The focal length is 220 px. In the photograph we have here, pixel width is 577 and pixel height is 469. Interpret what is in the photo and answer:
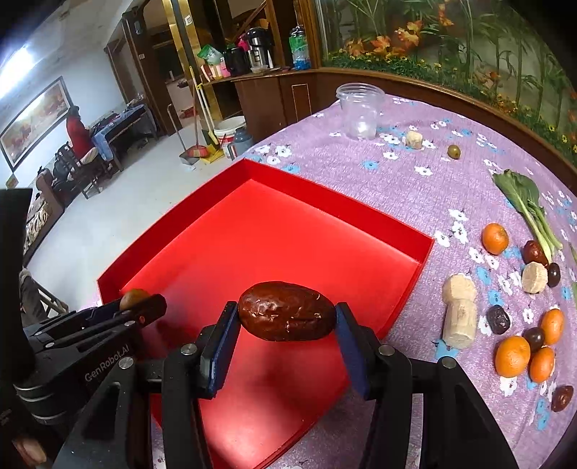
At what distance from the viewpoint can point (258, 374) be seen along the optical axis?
140mm

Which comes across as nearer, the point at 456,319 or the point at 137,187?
the point at 456,319

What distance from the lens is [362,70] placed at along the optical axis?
883mm

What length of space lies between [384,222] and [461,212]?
0.423 ft

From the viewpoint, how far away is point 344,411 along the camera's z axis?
11.6cm

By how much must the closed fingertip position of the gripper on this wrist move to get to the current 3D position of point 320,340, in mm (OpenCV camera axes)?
(24, 30, 20)

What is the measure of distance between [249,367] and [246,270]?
0.086m

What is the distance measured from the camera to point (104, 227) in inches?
68.14

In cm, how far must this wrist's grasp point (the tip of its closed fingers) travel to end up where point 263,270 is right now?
7.1

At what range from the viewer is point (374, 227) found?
185 millimetres

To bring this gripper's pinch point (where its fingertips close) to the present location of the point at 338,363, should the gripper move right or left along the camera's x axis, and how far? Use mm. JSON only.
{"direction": "right", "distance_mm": 36}

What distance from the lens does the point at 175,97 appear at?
10.145ft

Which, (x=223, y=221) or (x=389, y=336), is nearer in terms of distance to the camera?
(x=389, y=336)

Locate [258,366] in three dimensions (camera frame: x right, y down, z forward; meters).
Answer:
(-0.019, 0.085, 0.144)

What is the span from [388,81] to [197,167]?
1784 millimetres

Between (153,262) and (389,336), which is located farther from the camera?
(153,262)

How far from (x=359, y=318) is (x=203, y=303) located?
5.12 inches

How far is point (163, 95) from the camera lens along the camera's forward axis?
2.451m

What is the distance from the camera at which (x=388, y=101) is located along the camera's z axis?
426 millimetres

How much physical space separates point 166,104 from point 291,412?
3.935 meters

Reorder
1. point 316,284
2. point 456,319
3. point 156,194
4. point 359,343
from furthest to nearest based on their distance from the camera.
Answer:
point 156,194 > point 316,284 > point 456,319 > point 359,343

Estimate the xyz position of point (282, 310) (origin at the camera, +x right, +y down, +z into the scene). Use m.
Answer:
(-0.001, 0.030, 0.105)

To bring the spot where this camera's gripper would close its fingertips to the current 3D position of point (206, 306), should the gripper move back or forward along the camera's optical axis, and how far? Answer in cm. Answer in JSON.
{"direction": "forward", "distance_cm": 5.1}

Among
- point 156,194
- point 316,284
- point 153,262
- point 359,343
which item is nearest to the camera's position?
point 359,343

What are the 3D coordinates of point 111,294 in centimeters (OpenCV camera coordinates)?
(-19.5, 5.1, 18.9)

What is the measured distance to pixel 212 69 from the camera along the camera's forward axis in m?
1.284

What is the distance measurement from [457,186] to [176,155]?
2779mm
